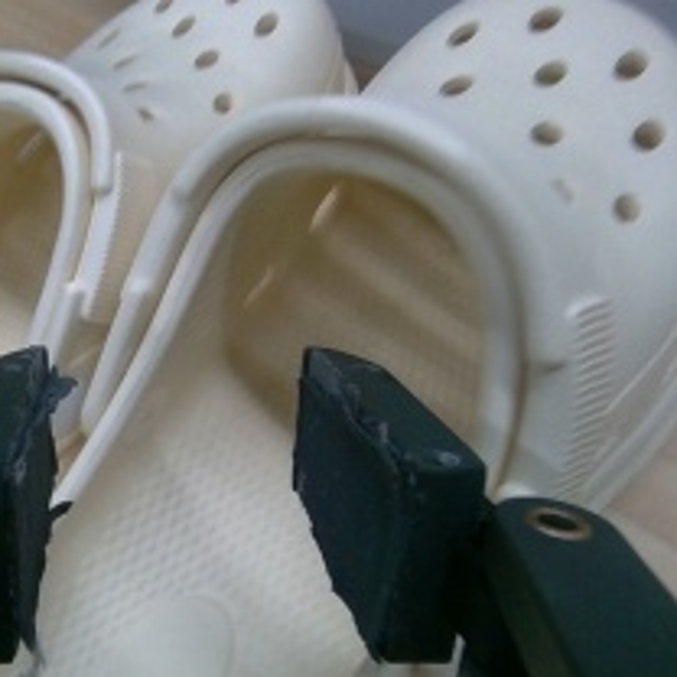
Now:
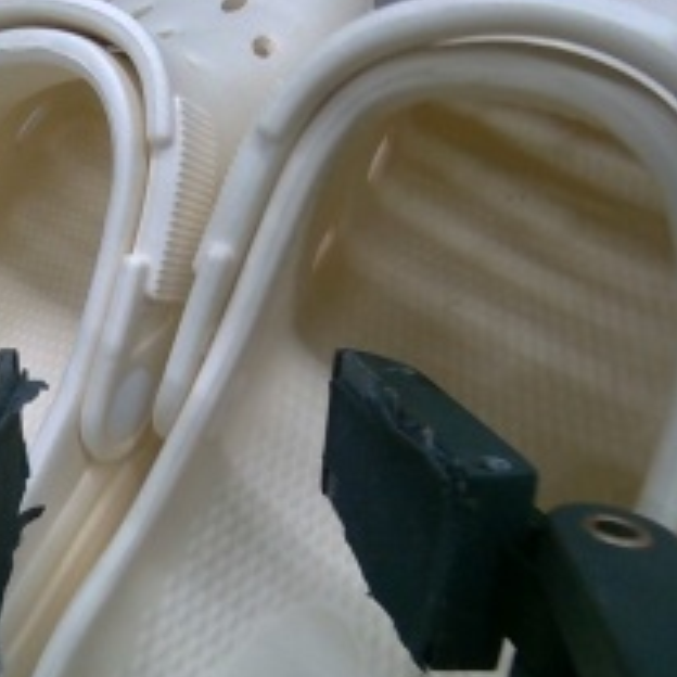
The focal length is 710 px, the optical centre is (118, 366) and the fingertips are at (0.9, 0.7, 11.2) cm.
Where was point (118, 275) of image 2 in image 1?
[60, 298]
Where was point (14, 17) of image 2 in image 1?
out of view
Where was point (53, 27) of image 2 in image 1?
[26, 84]
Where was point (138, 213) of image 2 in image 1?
[80, 247]
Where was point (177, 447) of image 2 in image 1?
[94, 449]
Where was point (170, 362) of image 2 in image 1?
[95, 376]
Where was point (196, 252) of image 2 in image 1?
[123, 284]
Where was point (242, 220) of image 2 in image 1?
[159, 262]
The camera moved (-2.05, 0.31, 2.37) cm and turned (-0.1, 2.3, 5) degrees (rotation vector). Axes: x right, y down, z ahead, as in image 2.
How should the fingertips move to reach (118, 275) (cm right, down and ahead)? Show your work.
Match in image 1: (60, 298)
Lens distortion: small
With the camera's turn undone = (60, 298) rotated by (0.1, -2.3, -5) degrees = (25, 303)
Parallax in x = 25 − 118 = -93 px
Pixels from centre = 25 − 118 = -93 px
Depth = (focal length × move right − pixels from centre × move ahead) ÷ parallax = (710 × (-2.05) − (-93) × 2.37) ÷ (-93) = (-1455.5 − (-220.41)) ÷ (-93) = -1235.09 ÷ (-93) = 13.3 cm
Right of the camera = (x − centre x) × depth ÷ focal length = (118 − 118) × 13.3 ÷ 710 = 0.0 cm
Down from the camera = (y − centre y) × depth ÷ focal length = (275 − 366) × 13.3 ÷ 710 = -1.7 cm
From the fingertips = (right, down, depth) − fingertips = (0.0, -1.7, 13.3) − (0.9, 0.7, 11.2) = (-0.9, -2.4, 2.1) cm
Between the fingers? no
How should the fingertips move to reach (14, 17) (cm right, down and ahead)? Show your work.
Match in image 1: out of view, so can't triangulate
Estimated depth ≈ 13.9 cm
Right of the camera = (x − centre x) × depth ÷ focal length = (14 − 118) × 13.9 ÷ 710 = -2.0 cm
Down from the camera = (y − centre y) × depth ÷ focal length = (17 − 366) × 13.9 ÷ 710 = -6.8 cm
From the fingertips = (right, down, depth) − fingertips = (-2.0, -6.8, 13.9) − (0.9, 0.7, 11.2) = (-2.9, -7.5, 2.7) cm
Between the fingers? no
